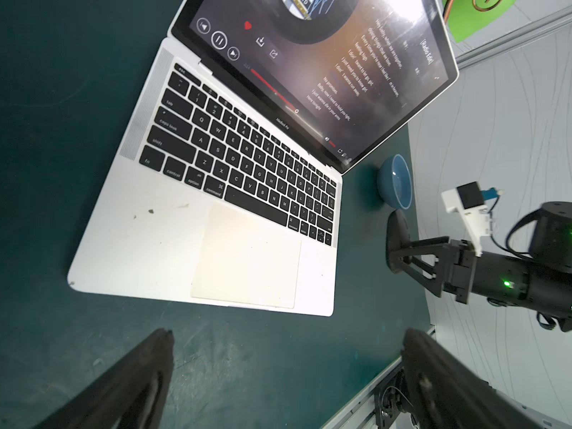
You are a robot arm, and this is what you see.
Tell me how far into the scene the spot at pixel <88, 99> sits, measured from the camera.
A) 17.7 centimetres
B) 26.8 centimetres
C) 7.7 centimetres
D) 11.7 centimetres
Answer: A
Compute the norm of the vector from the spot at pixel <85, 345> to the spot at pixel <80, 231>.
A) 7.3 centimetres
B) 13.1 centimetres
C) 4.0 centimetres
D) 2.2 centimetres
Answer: A
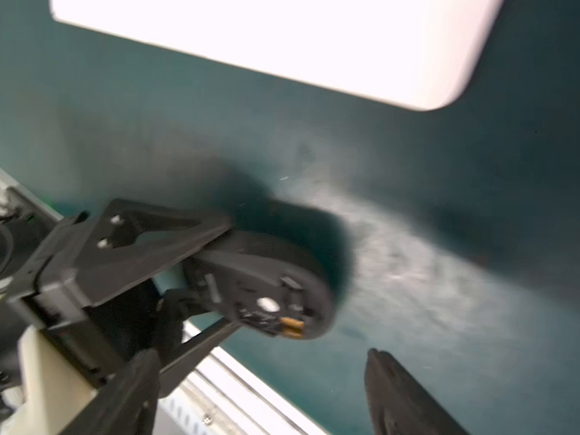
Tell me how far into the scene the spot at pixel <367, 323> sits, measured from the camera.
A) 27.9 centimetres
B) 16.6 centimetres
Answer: B
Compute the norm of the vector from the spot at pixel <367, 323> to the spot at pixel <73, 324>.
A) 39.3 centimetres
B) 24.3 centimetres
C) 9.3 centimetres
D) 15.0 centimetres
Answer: D
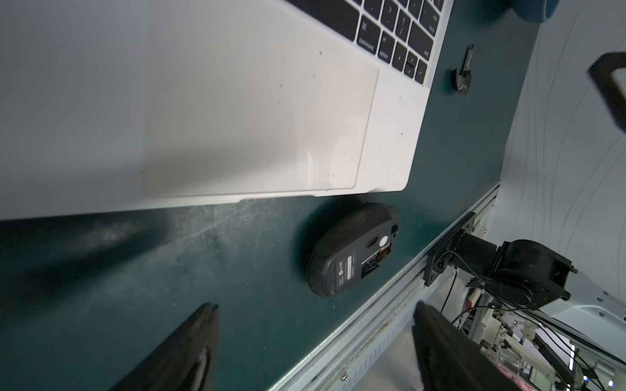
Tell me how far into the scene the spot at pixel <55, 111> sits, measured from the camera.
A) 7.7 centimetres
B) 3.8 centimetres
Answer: A
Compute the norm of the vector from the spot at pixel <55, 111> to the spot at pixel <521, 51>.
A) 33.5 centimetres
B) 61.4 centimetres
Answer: B
